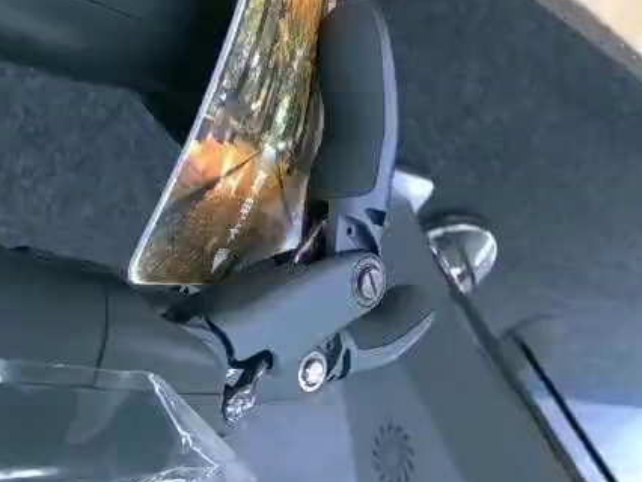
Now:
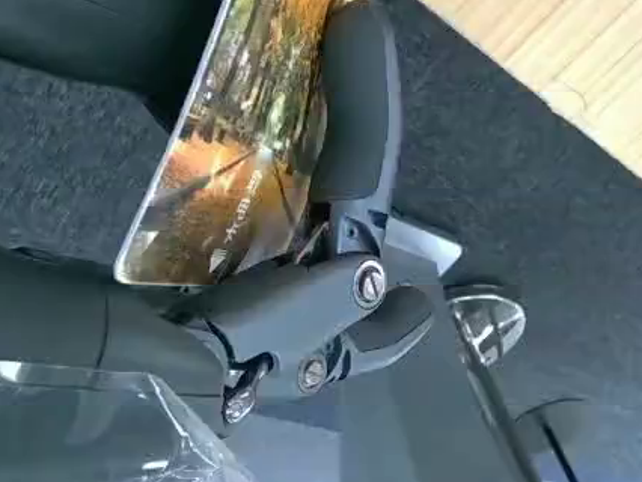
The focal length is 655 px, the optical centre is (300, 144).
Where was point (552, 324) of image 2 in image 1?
[520, 247]
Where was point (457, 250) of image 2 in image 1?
[429, 187]
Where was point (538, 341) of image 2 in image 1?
[510, 264]
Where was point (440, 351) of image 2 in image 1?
[426, 281]
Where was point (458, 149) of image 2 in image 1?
[422, 89]
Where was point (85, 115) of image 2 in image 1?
[61, 94]
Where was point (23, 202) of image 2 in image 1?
[5, 185]
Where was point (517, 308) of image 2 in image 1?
[489, 235]
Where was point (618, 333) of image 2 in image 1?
[582, 249]
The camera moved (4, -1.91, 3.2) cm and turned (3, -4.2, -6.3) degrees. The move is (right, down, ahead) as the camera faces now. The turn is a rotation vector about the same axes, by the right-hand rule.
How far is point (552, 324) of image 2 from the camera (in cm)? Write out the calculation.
In image 1: (520, 247)
Lens distortion: small
Without the rotation = (520, 247) rotated by (-3, 4.2, 6.3) degrees = (562, 313)
Disparity in y = 313 - 324 = -11 px
Pixels from centre = 313 - 144 = 169 px
Depth = (focal length * move down - pixels from centre * move ahead) / disparity = (655 * (-1.91) - 169 * 3.2) / (-11) = (-1251.05 - 540.8) / (-11) = -1791.85 / (-11) = 162.9 cm
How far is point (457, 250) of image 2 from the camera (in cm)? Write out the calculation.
In image 1: (429, 187)
Lens distortion: small
Without the rotation = (429, 187) rotated by (-3, 4.2, 6.3) degrees = (473, 240)
Disparity in x = 473 - 457 = 16 px
Pixels from centre = 473 - 300 = 173 px
Depth = (focal length * move right - pixels from centre * move ahead) / disparity = (655 * 4 - 173 * 3.2) / 16 = (2620 - 553.6) / 16 = 2066.4 / 16 = 129.2 cm
